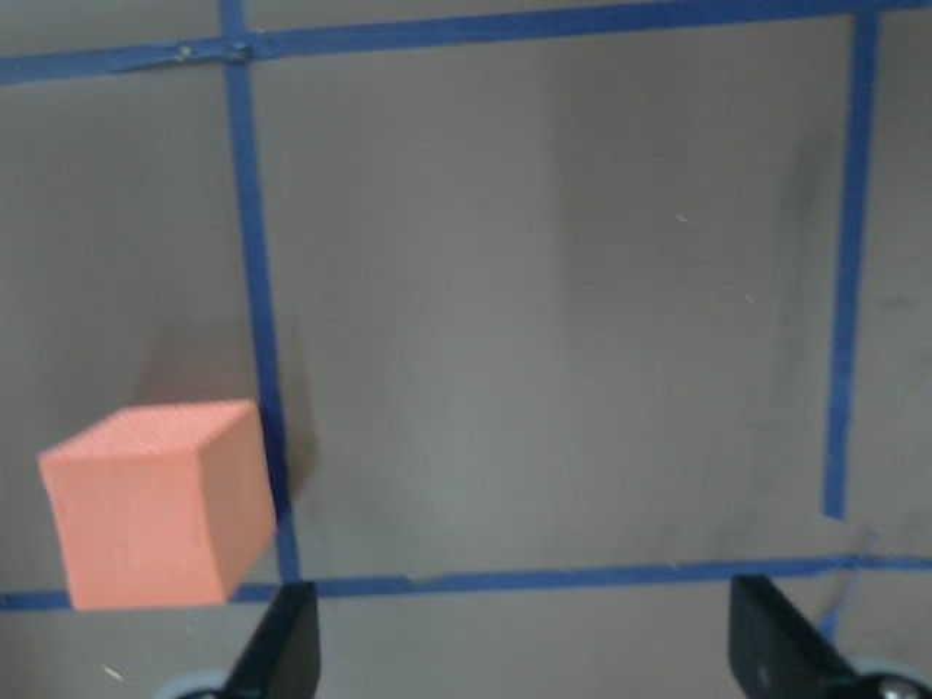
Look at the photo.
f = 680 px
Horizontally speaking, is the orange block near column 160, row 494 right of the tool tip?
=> Nope
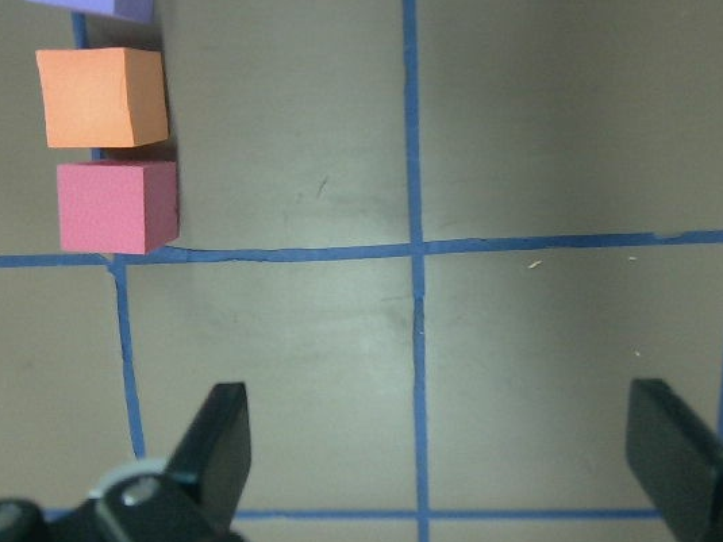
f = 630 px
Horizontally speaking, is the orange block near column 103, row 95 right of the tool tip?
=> Nope
